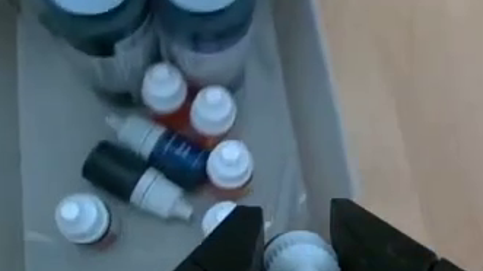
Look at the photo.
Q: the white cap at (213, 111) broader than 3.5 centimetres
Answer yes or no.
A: No.
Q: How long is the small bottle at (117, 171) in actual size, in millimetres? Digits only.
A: 47
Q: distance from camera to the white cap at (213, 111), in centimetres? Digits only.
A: 18
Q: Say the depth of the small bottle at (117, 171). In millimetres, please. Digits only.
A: 191
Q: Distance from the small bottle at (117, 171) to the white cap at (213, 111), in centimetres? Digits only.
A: 5
